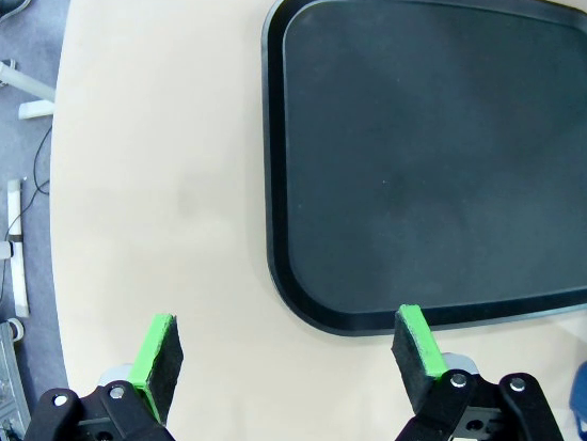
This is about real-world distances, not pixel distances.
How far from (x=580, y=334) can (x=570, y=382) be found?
0.05 meters

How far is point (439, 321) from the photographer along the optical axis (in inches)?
10.09

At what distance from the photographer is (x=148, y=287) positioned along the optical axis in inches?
10.80

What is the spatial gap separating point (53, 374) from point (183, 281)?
125.5cm

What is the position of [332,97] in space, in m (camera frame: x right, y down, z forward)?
(0.028, -0.088, 0.267)

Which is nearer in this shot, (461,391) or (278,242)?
(461,391)

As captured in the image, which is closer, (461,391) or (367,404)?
(461,391)

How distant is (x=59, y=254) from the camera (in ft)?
0.91

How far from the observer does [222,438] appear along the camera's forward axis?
0.27 metres

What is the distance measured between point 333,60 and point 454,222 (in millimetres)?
147

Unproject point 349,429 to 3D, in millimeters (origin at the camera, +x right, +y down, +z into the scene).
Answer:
(44, 164, 270)

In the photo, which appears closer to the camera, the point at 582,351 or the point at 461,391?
the point at 461,391

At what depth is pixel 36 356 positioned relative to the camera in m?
1.12

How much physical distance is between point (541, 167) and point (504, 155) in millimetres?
37

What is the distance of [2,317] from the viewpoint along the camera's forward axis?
1129mm

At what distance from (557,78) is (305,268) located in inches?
10.55

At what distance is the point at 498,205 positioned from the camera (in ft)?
0.86

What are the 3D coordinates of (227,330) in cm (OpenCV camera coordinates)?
(-4.8, 8.1, 27.3)

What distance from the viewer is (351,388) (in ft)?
0.89

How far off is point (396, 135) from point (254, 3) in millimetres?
152

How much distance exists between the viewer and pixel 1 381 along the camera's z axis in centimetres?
98.9
